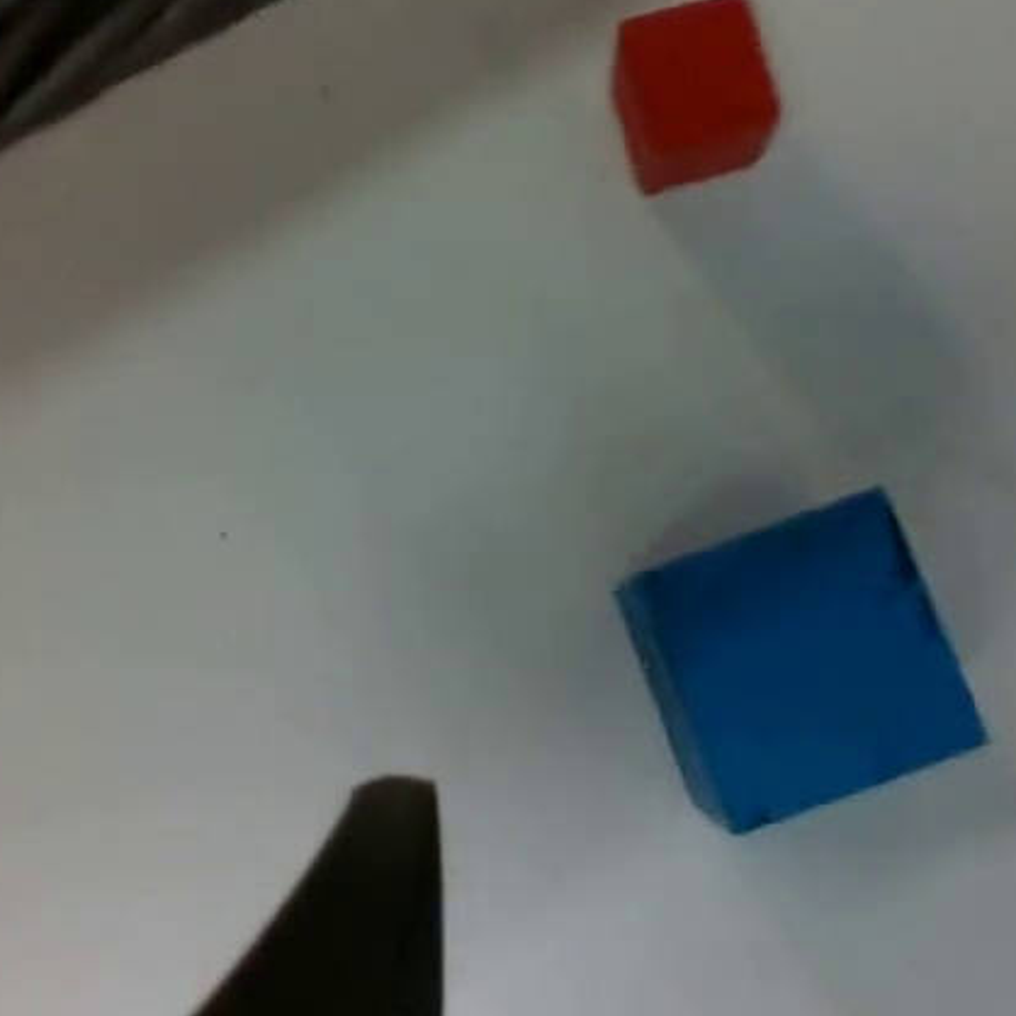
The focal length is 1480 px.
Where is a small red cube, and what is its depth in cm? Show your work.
Pixel: (696, 88)
Edges: (670, 9), (717, 178)
Size in the image = √((717 - 670)² + (178 - 9)²) = 175 px
Physical size ≈ 3.7 cm
Distance = focal length · physical size / size in the image = 1480 · 3.7 / 175 = 31.3 cm
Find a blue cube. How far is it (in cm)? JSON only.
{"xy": [800, 657], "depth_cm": 26.2}
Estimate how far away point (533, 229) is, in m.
0.325
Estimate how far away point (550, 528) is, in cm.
31.4
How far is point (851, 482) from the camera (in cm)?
31.8
